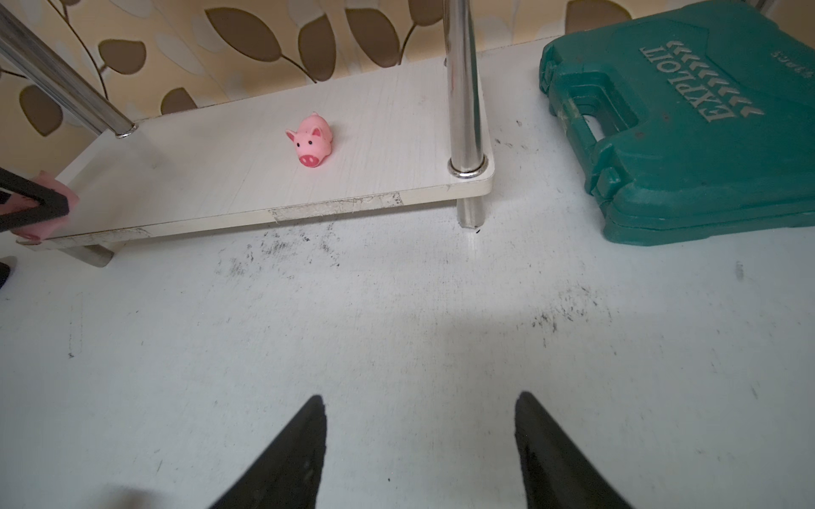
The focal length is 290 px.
| width of the rounded pink toy | 3.6 cm |
| range to the green tool case | 23.2 cm |
| the rounded pink toy at x=312, y=138 distance from the green tool case at x=694, y=82 | 32.7 cm |
